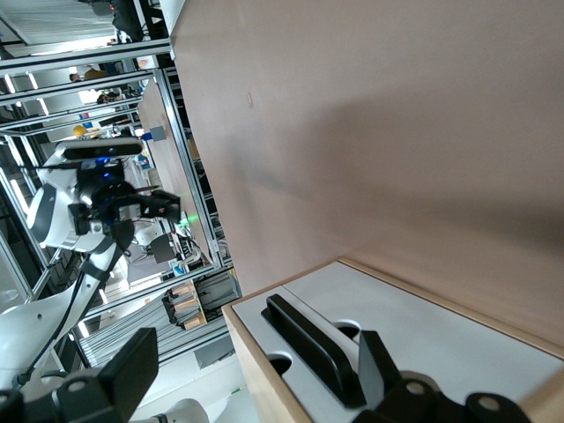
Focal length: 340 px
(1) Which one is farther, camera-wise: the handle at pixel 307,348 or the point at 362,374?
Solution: The handle at pixel 307,348
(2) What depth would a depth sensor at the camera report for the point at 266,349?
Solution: 355 millimetres
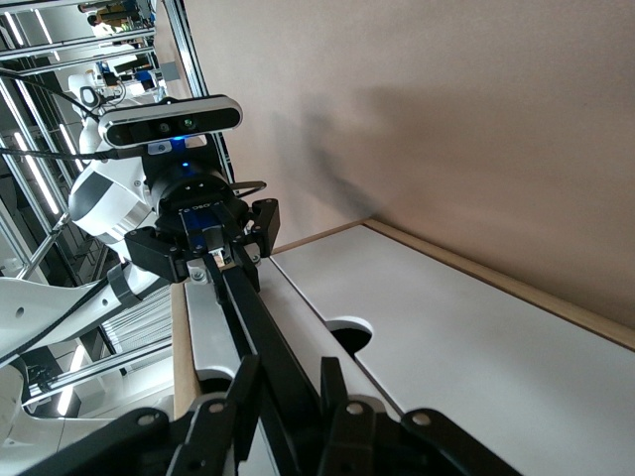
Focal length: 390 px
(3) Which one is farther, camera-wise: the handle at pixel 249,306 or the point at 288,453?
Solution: The handle at pixel 249,306
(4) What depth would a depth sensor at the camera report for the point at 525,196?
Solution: 208 millimetres
